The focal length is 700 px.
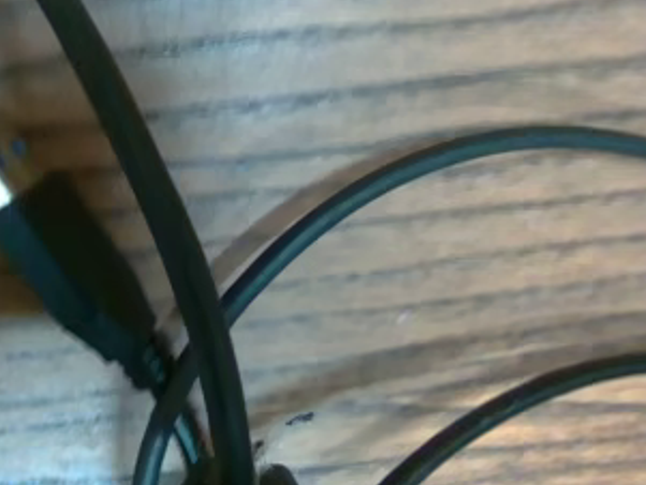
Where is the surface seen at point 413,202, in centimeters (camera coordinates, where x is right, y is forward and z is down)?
(1.6, 13.0, -0.7)

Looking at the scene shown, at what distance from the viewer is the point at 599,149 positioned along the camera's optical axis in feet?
0.458

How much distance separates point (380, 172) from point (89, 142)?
0.165 ft

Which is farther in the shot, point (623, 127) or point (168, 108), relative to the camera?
point (623, 127)

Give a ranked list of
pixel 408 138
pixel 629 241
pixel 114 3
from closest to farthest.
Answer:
pixel 114 3, pixel 408 138, pixel 629 241

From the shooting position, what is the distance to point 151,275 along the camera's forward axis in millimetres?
116

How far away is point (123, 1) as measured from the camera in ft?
0.349

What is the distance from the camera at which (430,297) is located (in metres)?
0.135

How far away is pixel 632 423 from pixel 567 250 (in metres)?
0.045

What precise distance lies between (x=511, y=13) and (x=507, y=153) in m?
0.025

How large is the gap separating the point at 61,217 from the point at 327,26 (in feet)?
0.177

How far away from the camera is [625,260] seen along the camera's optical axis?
0.148 m

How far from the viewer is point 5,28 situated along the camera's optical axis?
0.333 feet

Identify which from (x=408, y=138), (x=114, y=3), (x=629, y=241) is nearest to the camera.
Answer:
(x=114, y=3)

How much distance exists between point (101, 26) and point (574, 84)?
0.086m

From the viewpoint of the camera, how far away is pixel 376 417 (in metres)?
0.136

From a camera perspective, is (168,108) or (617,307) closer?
(168,108)

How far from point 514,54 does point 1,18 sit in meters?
0.088

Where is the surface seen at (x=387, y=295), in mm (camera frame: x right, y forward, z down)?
(12, 132, 10)

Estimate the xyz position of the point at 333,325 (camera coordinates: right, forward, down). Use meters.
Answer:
(0.002, 0.129, 0.015)

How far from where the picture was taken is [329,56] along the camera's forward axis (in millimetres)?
119

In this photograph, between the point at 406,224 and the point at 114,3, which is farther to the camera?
the point at 406,224

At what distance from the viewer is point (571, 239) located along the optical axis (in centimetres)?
14.2
